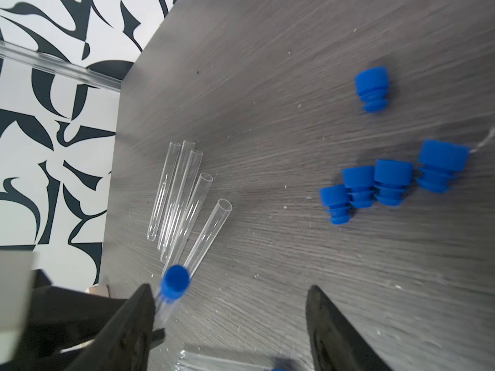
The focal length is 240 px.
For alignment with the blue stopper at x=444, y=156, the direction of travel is right.
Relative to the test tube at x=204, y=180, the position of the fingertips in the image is lower.
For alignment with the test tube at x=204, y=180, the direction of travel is left.
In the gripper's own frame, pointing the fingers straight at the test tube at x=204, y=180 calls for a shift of 2 inches to the left and 2 inches down.
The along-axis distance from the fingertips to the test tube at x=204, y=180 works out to 7 inches.
